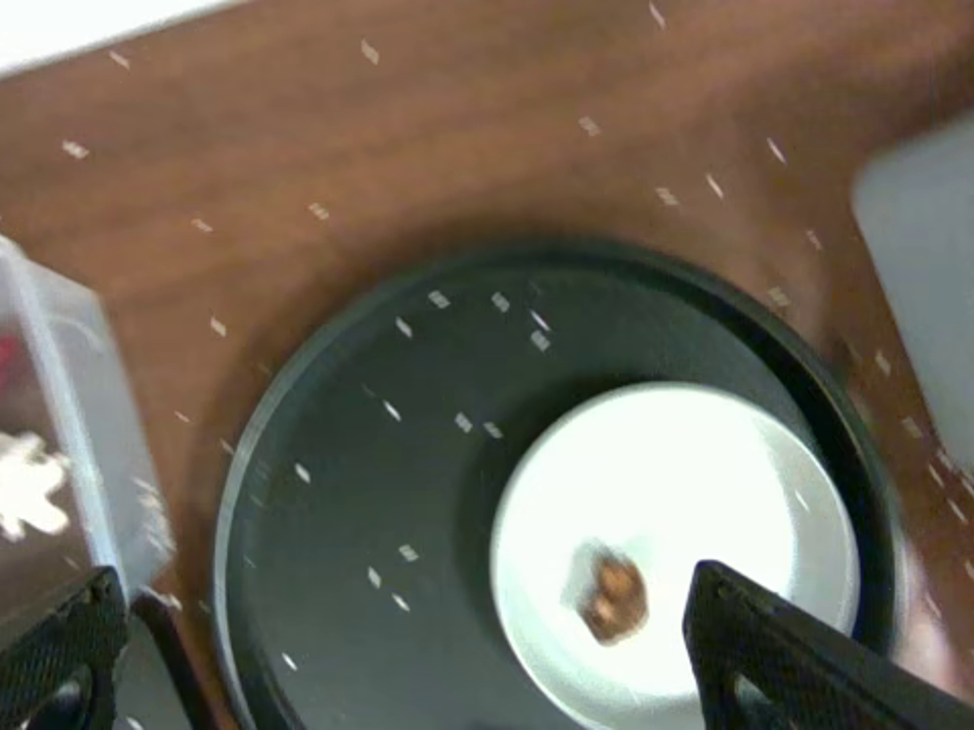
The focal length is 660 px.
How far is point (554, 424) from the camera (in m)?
0.365
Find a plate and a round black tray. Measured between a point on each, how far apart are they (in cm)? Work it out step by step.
Plate: at (668, 479), depth ≈ 36.0 cm
Round black tray: at (412, 402), depth ≈ 36.7 cm
Offset in the image plane ≈ 14.6 cm
Depth offset = 36.7 − 36.0 = 0.7 cm
Total distance = √(offset in the image plane² + depth offset²) = √(14.6² + 0.7²) = 14.6 cm
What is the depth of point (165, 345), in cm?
37.6
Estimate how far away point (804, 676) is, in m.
0.068
